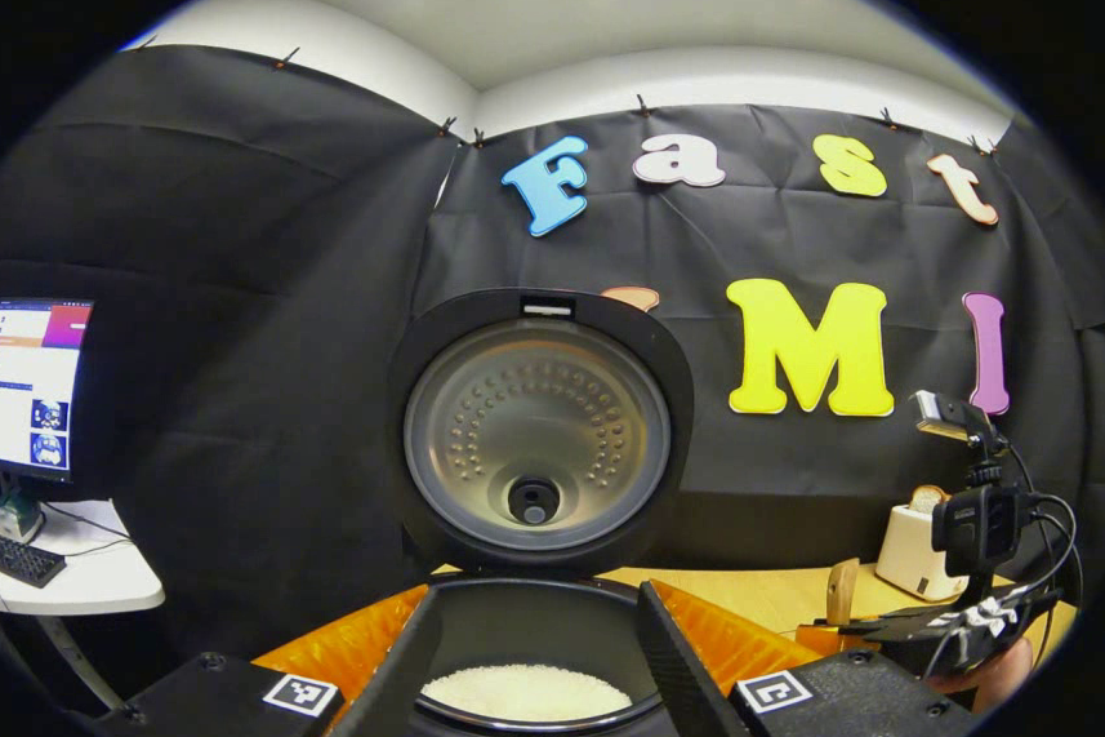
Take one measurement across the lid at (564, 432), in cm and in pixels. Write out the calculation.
Actual span ≈ 21.9 cm
Edges: (388, 428), (688, 436)
Span in the image = √((688 - 388)² + (436 - 428)²) = 300 px
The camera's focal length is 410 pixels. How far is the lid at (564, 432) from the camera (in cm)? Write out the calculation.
Distance from the camera = focal length · actual span / span in the image = 410 · 21.9 / 300 = 29.9 cm
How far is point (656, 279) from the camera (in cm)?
79.2
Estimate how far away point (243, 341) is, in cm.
64.7
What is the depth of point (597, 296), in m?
0.244
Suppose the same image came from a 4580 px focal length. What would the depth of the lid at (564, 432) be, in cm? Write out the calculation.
Distance from the camera = focal length · actual span / span in the image = 4580 · 21.9 / 300 = 334.3 cm
